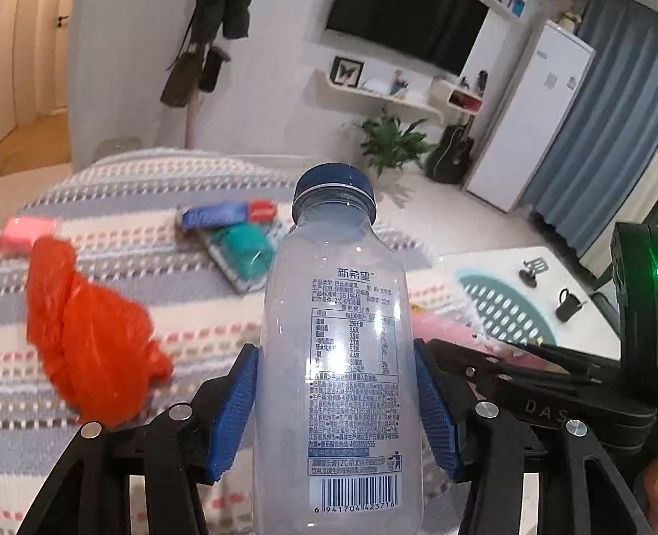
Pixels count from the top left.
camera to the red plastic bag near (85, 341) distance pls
It's 13.4 centimetres away.

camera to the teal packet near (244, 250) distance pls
It's 26.2 centimetres away.

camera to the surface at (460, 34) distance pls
It's 159.9 centimetres away.

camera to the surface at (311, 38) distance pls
It's 143.2 centimetres away.

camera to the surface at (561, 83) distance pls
It's 164.2 centimetres away.

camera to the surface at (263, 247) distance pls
It's 26.9 centimetres away.

